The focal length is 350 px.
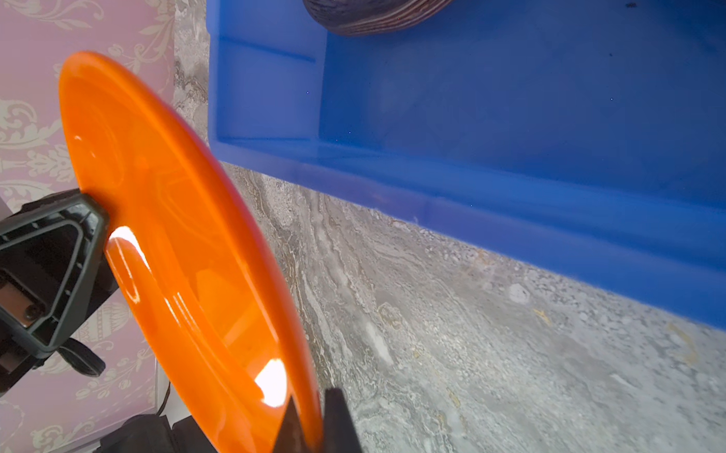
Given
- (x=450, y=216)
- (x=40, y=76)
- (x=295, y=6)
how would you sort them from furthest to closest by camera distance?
(x=40, y=76), (x=295, y=6), (x=450, y=216)

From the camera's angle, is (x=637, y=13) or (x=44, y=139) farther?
(x=44, y=139)

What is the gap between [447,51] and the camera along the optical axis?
212mm

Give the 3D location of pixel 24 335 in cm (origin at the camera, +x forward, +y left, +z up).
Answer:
(15.4, 16.9, -5.1)

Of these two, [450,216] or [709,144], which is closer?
[450,216]

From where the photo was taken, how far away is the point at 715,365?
164 millimetres

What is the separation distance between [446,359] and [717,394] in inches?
4.69

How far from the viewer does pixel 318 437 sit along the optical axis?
0.076 metres

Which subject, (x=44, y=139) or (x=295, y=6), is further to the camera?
(x=44, y=139)

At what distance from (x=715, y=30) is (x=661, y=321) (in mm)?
110

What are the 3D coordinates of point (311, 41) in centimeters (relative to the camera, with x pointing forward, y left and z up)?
(26.1, 4.1, 13.4)

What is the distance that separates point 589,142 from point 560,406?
0.417 ft

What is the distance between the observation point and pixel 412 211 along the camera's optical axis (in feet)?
0.436

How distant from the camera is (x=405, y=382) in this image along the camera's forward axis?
10.58 inches

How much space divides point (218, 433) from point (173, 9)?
0.629 m

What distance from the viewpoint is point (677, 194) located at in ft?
0.521

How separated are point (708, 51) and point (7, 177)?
71.1 centimetres

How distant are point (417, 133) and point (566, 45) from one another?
0.278 feet

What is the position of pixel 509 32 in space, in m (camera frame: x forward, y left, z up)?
(0.189, -0.074, 0.094)

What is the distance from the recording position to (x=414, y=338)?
259 millimetres

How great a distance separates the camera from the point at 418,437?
26.6cm

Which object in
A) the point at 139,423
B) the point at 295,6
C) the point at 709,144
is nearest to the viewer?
the point at 709,144

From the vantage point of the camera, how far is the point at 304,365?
0.074m
